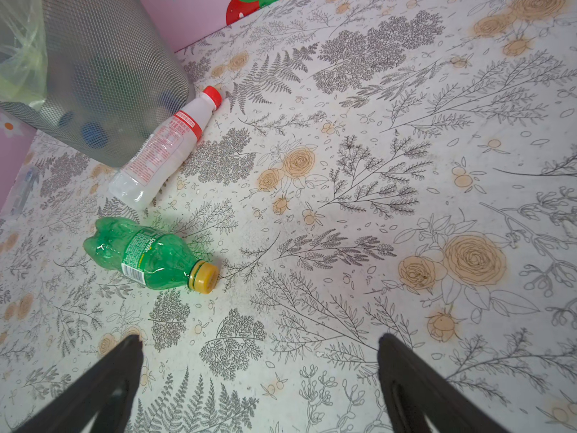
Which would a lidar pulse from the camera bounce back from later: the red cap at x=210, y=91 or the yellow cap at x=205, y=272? the red cap
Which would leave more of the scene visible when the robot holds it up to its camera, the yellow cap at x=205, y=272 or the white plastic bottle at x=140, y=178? the yellow cap
